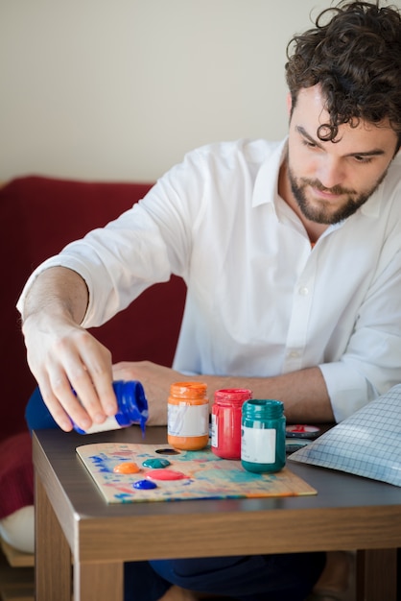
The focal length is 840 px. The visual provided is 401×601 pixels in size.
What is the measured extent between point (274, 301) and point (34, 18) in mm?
1108

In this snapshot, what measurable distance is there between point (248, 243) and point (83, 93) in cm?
86

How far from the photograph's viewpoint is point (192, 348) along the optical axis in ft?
6.07

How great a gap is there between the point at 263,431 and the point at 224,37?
161 centimetres

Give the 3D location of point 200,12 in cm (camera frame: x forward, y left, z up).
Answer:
(235, 0, 81)

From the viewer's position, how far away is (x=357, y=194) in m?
1.56

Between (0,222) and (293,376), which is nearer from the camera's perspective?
(293,376)

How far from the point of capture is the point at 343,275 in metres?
1.63

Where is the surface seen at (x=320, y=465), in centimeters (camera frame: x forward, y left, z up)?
(114, -16, -22)

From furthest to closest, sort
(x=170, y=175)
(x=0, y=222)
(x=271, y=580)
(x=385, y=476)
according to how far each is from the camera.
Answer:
(x=0, y=222) > (x=170, y=175) > (x=271, y=580) > (x=385, y=476)

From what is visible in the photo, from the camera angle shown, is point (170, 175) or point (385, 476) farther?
point (170, 175)

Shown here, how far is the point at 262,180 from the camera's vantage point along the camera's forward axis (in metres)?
1.69

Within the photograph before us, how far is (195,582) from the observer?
140 centimetres

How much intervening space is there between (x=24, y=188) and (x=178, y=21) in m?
0.66

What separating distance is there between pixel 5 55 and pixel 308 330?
1176mm

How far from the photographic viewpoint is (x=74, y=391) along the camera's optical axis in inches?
39.9

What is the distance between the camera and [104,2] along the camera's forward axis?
2.27 m

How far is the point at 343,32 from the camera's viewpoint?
4.96ft

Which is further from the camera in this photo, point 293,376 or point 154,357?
point 154,357

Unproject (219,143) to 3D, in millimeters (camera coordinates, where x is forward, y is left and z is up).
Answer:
(1790, -40, 336)

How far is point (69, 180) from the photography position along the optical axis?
2.23m

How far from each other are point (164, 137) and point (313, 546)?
1.62 m

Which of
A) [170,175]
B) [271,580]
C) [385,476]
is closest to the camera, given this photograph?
[385,476]
